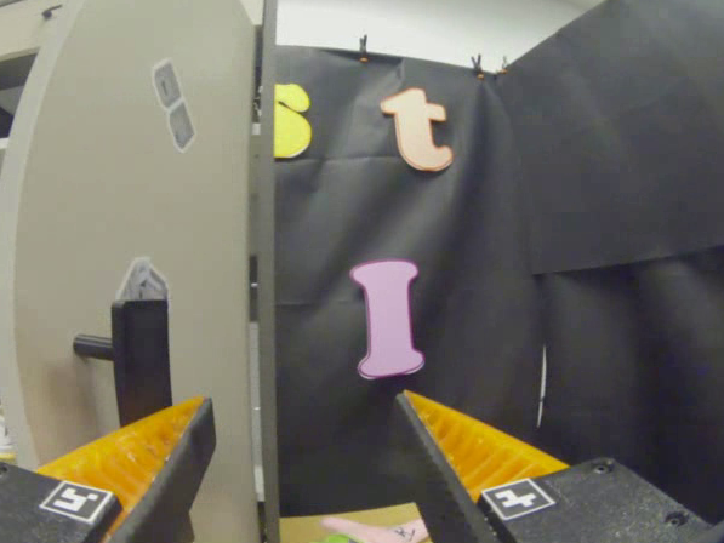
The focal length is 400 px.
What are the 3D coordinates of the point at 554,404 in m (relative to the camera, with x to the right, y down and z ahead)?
(0.555, 0.420, 0.935)

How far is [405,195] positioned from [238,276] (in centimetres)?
72.5

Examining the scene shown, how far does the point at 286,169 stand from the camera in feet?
3.053

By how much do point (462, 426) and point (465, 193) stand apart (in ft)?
3.147

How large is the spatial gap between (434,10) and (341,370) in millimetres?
1501

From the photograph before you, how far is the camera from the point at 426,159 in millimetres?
998

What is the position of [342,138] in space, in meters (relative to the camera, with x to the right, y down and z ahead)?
(-0.042, -0.398, 0.976)

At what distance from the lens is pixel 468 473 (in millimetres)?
97

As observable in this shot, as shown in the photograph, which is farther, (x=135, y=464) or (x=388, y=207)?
(x=388, y=207)

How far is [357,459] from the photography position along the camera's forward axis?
2.906ft

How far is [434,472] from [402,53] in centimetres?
132.4

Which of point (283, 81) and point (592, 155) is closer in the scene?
point (592, 155)

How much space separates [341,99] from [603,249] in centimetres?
82.6

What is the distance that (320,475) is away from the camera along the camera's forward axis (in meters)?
0.858

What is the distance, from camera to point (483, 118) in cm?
105.9

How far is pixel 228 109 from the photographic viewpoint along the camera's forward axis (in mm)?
304

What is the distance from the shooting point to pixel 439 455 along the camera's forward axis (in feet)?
0.347

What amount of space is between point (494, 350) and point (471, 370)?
8.5 centimetres

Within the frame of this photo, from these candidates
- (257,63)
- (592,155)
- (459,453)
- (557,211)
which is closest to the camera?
(459,453)

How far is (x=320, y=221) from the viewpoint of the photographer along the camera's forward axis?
3.058 ft

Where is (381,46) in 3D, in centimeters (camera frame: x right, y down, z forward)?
(9.9, -83.2, 108.3)

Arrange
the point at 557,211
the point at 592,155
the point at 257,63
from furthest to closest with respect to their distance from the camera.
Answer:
the point at 557,211
the point at 592,155
the point at 257,63
